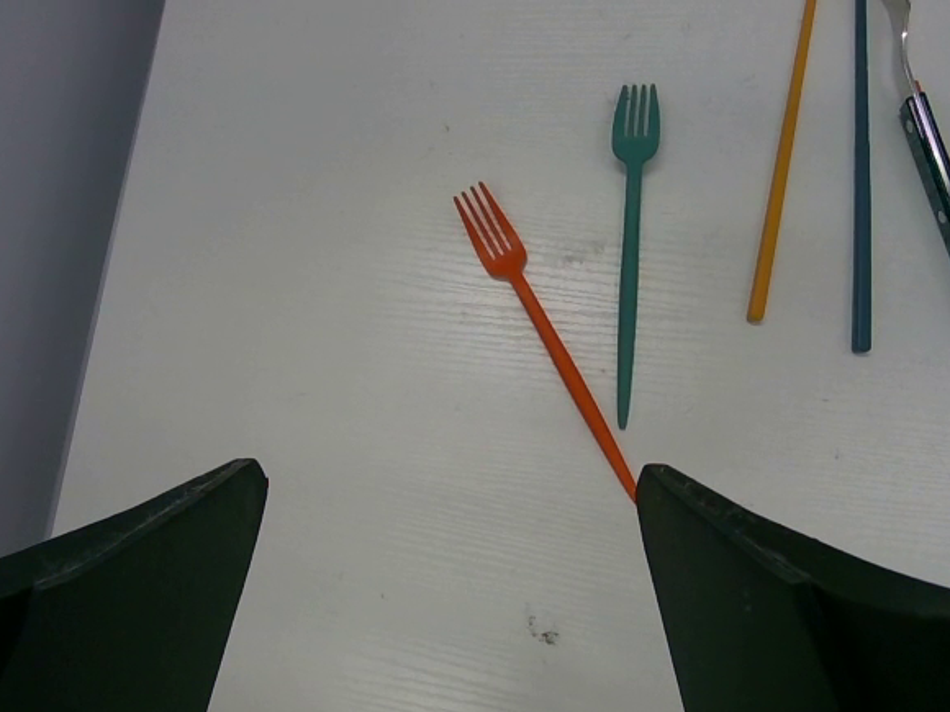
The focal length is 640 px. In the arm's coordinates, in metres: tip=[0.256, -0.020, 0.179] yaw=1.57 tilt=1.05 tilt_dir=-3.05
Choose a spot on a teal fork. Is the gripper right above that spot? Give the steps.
Teal fork: at (628, 279)
Going straight down, the gripper lands at: (518, 493)
Error right in the image: about 0.056 m
Error up in the image: about 0.103 m
Image right, in the arm's axes = (cos(yaw), sin(yaw)) = (cos(1.57), sin(1.57)) = (0.001, 1.000)
Image up, in the arm's axes = (-sin(yaw), cos(yaw)) = (-1.000, 0.001)
Move = error right * image right + error up * image up = 0.056 * (0.001, 1.000) + 0.103 * (-1.000, 0.001) = (-0.103, 0.056) m
Target = tip + move = (0.256, -0.020) + (-0.103, 0.056) = (0.153, 0.036) m
Distance to move = sqrt((-0.103)^2 + 0.056^2) = 0.117 m
Lined up (within 0.02 m)? 0.117 >= 0.02, so no
